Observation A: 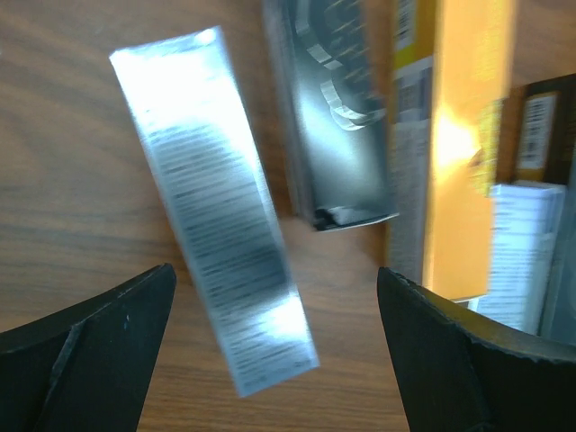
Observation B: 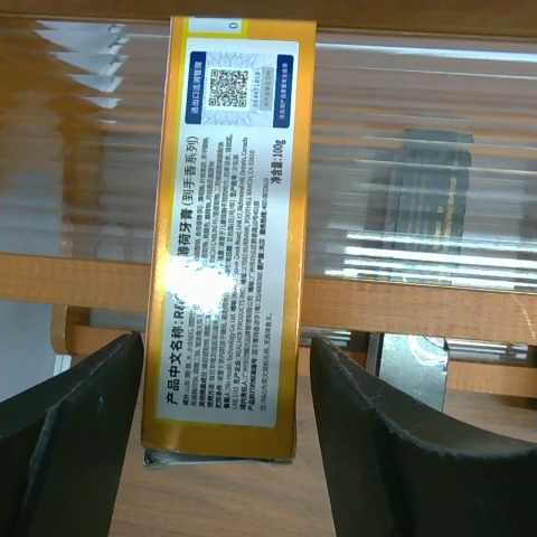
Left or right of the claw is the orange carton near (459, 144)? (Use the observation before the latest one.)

Right.

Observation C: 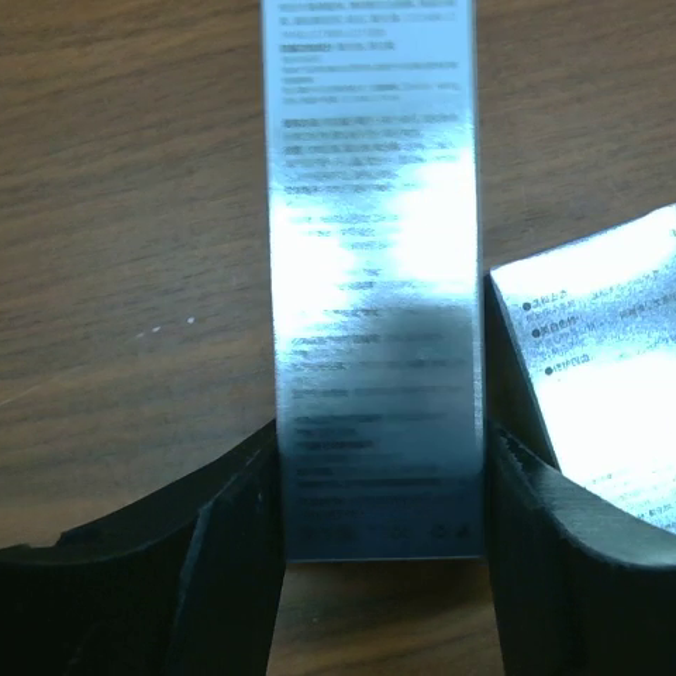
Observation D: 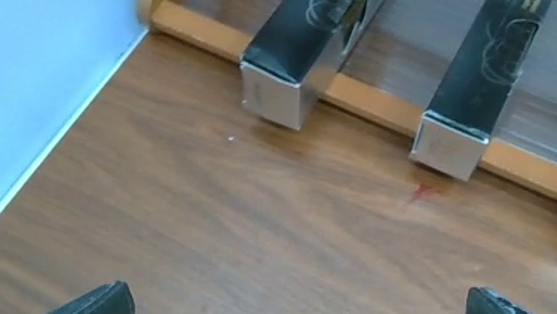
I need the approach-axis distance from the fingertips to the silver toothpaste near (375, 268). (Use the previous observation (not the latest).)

Approx. 0.8 cm.

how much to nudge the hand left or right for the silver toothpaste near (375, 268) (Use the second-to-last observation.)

Left: 0.1 cm.

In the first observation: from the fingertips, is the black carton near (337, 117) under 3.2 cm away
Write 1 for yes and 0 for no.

0

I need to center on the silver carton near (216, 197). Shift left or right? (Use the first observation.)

Left.

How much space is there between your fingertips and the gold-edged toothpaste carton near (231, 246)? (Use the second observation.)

Approx. 3.6 cm.

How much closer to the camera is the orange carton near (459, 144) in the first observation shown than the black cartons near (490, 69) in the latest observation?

18.5 cm.

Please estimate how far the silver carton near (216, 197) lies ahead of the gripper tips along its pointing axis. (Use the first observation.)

Approx. 2.9 cm.

